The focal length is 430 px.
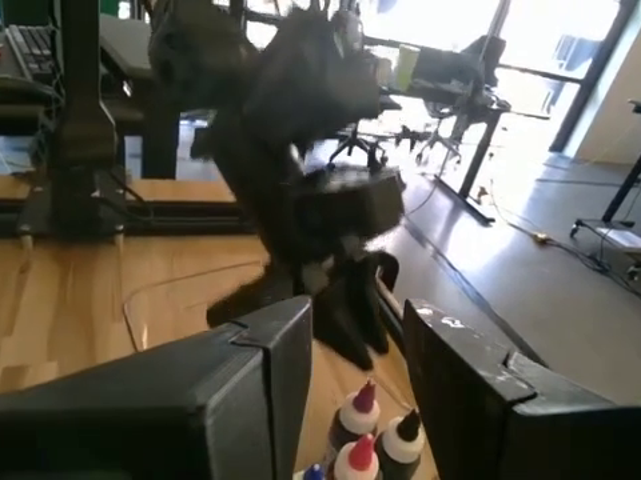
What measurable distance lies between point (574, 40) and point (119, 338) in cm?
485.7

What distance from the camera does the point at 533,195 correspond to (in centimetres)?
349.0

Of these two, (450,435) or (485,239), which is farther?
(485,239)

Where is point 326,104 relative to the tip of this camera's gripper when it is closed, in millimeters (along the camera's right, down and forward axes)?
(-7, -98, 144)

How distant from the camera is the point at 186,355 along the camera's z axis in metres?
0.063

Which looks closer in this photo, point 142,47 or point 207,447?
point 207,447

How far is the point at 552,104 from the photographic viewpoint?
432.9 centimetres

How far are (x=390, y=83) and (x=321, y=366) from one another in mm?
2056

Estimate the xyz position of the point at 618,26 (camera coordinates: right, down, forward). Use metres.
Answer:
(2.829, -2.033, 4.039)

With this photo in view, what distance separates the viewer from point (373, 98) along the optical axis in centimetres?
26.5

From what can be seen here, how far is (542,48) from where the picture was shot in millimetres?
3968

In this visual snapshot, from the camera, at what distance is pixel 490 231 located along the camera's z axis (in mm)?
2819

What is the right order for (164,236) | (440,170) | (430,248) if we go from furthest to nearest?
(440,170) → (430,248) → (164,236)

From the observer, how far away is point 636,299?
244.3 cm

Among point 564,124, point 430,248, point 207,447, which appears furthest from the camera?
point 564,124

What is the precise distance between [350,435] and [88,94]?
0.454 m

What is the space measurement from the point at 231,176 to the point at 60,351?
274mm

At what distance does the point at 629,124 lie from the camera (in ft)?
14.144

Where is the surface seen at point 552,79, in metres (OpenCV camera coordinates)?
(2.261, -1.571, 4.173)

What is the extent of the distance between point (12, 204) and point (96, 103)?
20.2 centimetres

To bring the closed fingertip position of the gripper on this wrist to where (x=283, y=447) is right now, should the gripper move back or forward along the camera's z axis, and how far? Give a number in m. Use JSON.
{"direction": "back", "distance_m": 0.040}

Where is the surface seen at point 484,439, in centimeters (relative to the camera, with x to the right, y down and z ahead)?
(2.5, 3.0, 6.4)

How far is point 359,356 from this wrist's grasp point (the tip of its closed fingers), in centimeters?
20.4

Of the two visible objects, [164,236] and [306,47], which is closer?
[306,47]

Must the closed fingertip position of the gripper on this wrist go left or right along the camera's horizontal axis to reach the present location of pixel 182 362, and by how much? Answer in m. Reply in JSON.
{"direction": "left", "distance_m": 0.030}

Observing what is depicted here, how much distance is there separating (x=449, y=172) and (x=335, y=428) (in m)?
3.413

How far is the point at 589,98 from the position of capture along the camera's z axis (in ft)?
14.262
